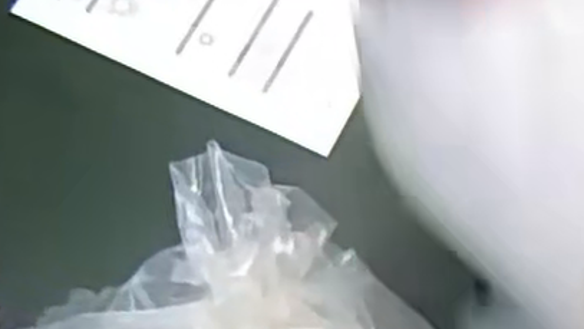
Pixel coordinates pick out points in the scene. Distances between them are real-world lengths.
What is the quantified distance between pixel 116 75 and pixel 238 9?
0.150 feet

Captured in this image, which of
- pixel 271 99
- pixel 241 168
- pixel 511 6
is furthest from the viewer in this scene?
pixel 271 99

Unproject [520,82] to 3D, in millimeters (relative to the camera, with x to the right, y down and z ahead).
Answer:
(35, -13, 154)

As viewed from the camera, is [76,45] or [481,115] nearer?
[481,115]

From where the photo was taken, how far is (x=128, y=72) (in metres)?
0.32

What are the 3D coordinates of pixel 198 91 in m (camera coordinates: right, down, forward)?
(-0.030, -0.024, 0.317)

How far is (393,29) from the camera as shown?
154 millimetres

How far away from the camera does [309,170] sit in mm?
307

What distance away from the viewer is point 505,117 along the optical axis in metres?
0.15

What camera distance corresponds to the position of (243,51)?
0.32 m

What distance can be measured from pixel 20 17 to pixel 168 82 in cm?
5.9

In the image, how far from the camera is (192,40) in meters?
0.32

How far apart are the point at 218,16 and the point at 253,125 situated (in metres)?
0.04

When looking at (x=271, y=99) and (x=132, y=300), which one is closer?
(x=132, y=300)

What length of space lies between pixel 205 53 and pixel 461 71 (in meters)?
0.18

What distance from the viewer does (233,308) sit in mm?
218

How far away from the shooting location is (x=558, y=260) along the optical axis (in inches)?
6.12

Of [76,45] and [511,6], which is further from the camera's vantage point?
[76,45]

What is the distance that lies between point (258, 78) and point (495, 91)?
0.548 ft

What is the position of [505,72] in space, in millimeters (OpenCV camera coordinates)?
(33, -14, 153)

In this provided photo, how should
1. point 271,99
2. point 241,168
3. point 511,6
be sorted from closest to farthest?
point 511,6 < point 241,168 < point 271,99

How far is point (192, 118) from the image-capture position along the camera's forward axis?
317mm
